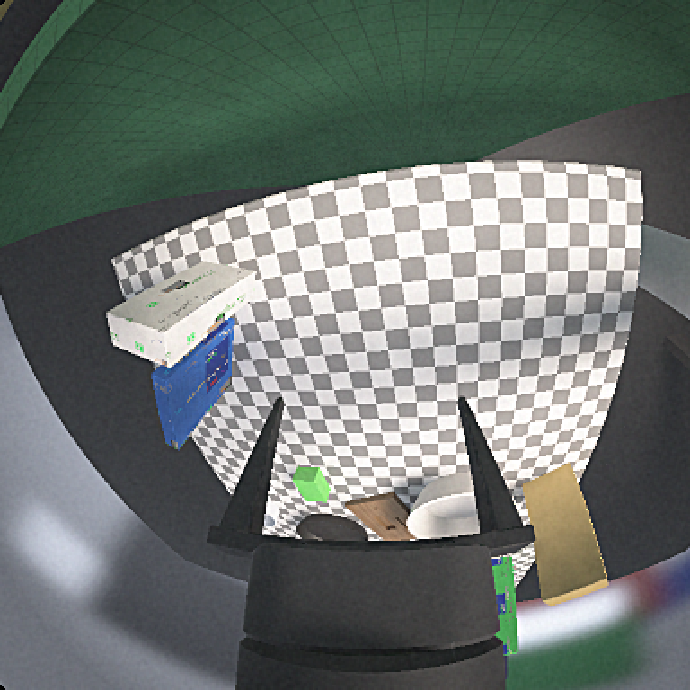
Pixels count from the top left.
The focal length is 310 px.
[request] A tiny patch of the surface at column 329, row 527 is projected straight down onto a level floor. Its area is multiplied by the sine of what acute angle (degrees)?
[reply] 83
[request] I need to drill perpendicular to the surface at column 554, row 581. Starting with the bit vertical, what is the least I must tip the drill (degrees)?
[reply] 90
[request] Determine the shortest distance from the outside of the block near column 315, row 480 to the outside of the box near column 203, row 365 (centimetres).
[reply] 15
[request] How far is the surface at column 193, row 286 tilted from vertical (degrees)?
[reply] 0
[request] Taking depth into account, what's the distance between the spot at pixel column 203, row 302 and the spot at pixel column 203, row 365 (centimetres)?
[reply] 8
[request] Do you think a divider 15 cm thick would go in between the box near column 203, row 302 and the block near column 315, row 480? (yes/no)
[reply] Yes.
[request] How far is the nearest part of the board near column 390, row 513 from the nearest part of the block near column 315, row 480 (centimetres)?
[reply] 3
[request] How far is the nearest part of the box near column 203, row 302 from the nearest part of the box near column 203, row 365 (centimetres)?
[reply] 3
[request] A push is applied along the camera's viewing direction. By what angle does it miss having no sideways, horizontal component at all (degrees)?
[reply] 32
